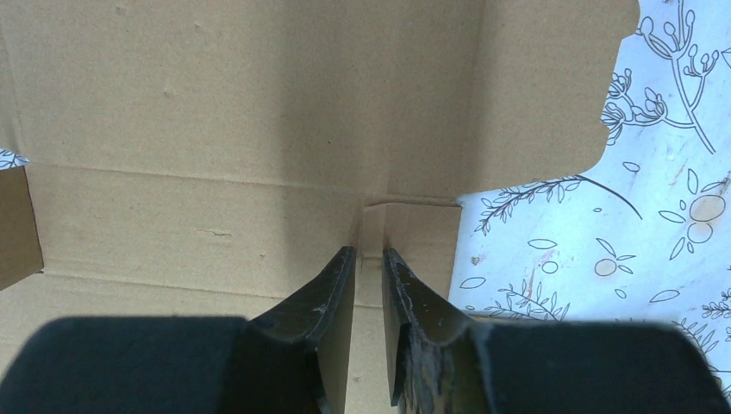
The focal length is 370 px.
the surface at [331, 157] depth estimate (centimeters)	13.9
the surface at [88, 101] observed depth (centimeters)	13.6
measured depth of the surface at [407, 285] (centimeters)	10.2
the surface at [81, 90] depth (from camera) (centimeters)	13.5
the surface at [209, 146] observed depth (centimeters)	14.0
